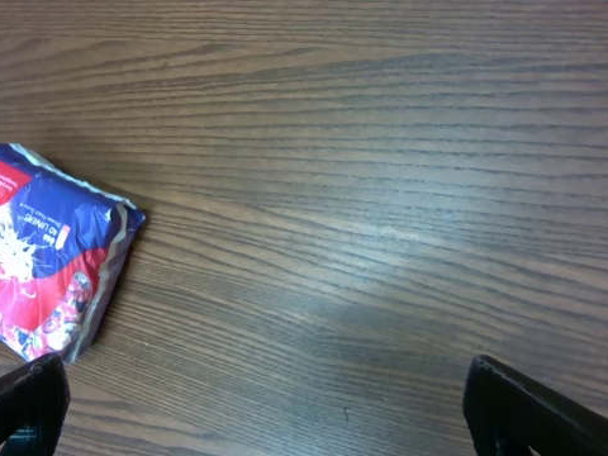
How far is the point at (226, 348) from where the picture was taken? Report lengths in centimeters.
~28.7 cm
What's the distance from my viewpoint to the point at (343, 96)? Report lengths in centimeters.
~28.9 cm
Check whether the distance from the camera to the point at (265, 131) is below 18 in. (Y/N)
Y
